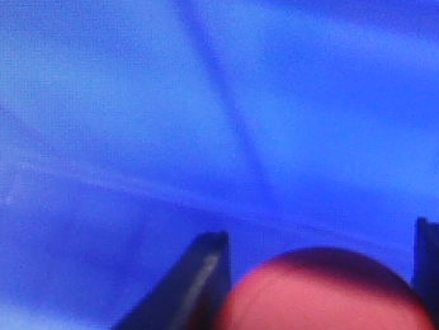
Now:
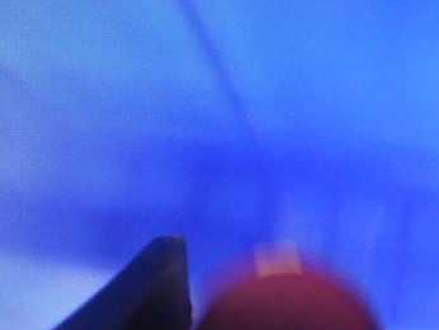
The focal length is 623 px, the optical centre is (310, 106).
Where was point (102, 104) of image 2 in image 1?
[85, 127]
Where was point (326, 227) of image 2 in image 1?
hidden
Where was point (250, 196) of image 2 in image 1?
[252, 236]
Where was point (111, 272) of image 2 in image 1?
[86, 314]
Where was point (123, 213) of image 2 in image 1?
[105, 246]
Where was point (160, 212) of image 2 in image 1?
[147, 247]
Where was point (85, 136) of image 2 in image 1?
[67, 155]
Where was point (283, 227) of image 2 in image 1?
hidden
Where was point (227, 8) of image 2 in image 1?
[243, 43]
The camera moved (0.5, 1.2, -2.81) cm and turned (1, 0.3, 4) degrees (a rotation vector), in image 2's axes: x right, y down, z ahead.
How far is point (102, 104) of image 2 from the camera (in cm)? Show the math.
Match in image 1: (85, 127)
Lens distortion: small
Without the rotation = (85, 127) rotated by (-1, -0.3, -4) degrees = (83, 154)
Disparity in y = 154 - 104 = 50 px
Pixels from centre = 154 - 106 = 48 px
Depth = (focal length * move down - pixels from centre * move ahead) / disparity = (623 * 1.2 - 48 * (-2.81)) / 50 = (747.6 - (-134.88)) / 50 = 882.48 / 50 = 17.6 cm
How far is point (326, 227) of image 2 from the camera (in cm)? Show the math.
Match in image 1: hidden, so can't triangulate
Depth by eye ~ 20.4 cm
